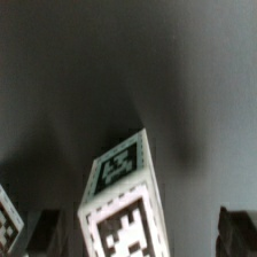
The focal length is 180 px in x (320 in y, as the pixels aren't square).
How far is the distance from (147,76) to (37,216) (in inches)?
3.11

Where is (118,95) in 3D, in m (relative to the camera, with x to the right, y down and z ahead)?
(-0.006, -0.009, 0.095)

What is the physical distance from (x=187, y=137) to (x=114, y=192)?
47mm

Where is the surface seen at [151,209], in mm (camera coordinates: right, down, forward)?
(8, 18, 71)

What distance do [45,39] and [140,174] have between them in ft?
0.205

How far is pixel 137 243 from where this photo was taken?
0.074 metres

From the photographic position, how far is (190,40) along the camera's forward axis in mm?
90

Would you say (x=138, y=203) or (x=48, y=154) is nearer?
(x=138, y=203)

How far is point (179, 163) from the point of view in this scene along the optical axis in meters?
0.100

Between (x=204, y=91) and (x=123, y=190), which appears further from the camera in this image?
(x=204, y=91)

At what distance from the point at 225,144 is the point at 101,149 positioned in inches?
2.64

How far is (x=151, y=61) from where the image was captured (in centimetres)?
9.2

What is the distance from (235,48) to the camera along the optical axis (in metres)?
0.090

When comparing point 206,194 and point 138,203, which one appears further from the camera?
point 206,194

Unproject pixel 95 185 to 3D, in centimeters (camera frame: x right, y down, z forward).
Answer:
(-1.5, 1.5, 8.1)

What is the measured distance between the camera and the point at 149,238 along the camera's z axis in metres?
0.073

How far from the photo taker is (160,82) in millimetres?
94

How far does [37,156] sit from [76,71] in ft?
0.118

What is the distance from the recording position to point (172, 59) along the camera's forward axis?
0.092 metres

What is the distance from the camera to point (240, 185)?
0.101m
